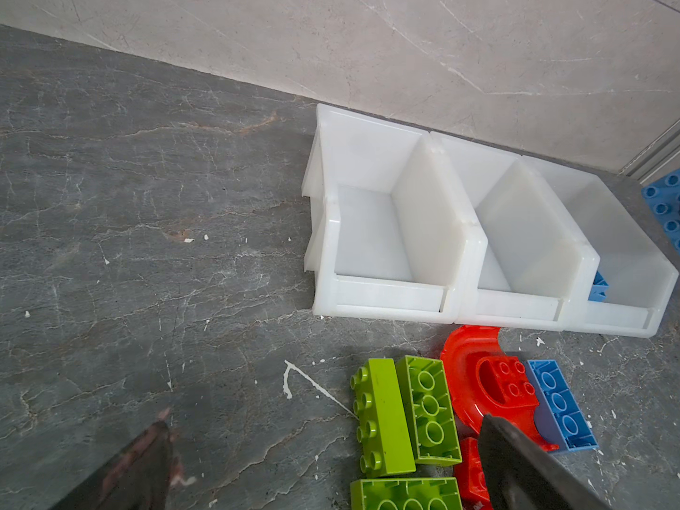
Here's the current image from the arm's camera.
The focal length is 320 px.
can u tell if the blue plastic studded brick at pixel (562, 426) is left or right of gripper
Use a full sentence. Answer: Measured against the claw, the blue plastic studded brick at pixel (562, 426) lies right.
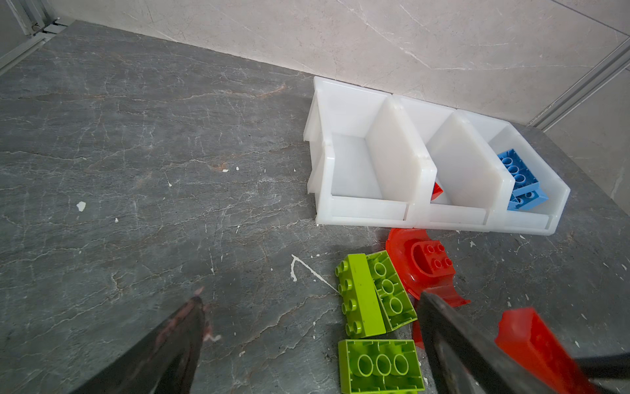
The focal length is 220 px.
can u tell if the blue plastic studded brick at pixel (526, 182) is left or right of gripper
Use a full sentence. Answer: Measured against the claw, the blue plastic studded brick at pixel (526, 182) lies right.
